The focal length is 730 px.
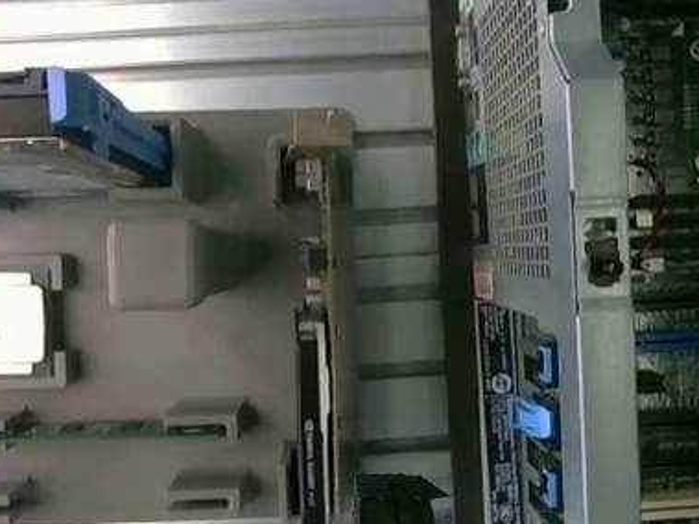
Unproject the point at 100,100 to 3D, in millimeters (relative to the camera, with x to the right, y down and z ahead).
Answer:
(-81, -53, 238)

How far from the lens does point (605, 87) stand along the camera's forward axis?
20.7cm

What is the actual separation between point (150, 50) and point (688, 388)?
32.4 centimetres

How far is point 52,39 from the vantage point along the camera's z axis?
1.234 ft

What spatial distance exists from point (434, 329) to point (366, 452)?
0.244ft

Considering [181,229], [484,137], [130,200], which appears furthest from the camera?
[130,200]

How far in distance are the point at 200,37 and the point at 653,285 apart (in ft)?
0.859

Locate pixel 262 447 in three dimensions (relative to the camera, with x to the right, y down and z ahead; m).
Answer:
(-0.045, 0.096, 0.374)

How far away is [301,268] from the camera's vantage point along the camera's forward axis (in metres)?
0.374

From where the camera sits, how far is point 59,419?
1.213ft

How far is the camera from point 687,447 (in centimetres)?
36.1

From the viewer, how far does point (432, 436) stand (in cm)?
38.0

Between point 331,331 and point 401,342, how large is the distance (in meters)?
0.091

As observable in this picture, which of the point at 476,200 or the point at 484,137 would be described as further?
the point at 476,200

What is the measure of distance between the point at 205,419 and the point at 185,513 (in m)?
0.048

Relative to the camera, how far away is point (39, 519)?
36.9cm

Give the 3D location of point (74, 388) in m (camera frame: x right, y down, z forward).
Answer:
(-0.140, 0.064, 0.370)

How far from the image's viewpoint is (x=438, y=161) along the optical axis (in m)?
0.360

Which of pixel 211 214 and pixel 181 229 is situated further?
pixel 211 214

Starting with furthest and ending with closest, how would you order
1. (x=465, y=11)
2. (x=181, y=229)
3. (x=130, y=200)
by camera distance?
(x=130, y=200) → (x=465, y=11) → (x=181, y=229)

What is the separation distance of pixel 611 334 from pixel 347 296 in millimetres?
159

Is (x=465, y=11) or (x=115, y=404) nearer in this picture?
(x=465, y=11)

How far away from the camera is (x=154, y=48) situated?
14.81 inches
